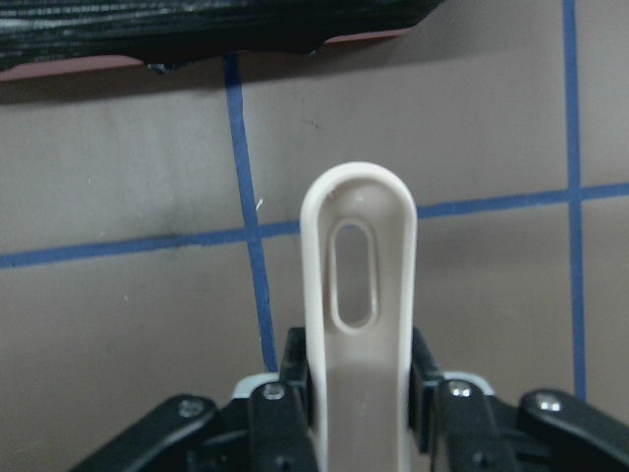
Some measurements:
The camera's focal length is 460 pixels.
Is the spot at (402,175) less than 50cm away from where the picture was taken?
Answer: yes
the depth at the spot at (312,277) (centimetres)? Round it.
Answer: about 13cm
the depth at the spot at (424,104) (centimetres)? Round it.
Answer: about 33cm
How far away does the spot at (257,129) sit from the point where this was shot (centimetres)? Round it.
Answer: about 32cm
depth from camera for the spot at (532,297)
Report lengths in centimetres. Round it.
Answer: about 35cm
